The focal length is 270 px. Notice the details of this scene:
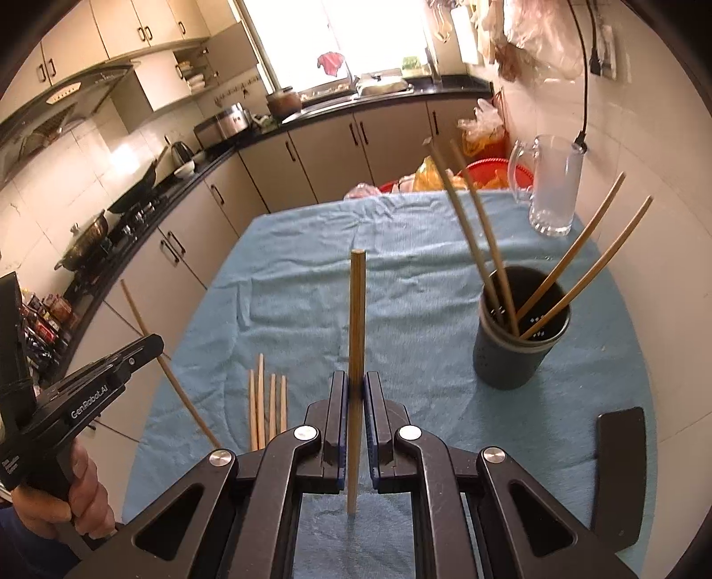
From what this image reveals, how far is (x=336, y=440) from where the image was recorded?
0.078m

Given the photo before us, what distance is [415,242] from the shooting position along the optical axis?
413 mm

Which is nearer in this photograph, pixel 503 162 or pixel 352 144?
pixel 503 162

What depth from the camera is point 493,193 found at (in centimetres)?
44.7

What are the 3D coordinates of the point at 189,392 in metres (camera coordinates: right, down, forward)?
(-0.240, 0.125, 0.342)

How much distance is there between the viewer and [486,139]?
2.889ft

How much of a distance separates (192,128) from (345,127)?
1310 millimetres

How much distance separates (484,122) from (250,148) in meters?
1.251

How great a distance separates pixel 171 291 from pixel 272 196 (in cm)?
92.5

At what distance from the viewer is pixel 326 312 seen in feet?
1.216

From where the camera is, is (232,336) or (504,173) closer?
(232,336)

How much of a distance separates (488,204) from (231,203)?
4.445ft

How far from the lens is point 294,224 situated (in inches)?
21.41

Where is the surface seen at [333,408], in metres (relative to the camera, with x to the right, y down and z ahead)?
(-0.006, 0.036, 0.095)

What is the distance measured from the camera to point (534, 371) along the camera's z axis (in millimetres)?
220

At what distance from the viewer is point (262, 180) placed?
4.935 feet

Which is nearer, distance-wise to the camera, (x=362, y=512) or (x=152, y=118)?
(x=362, y=512)
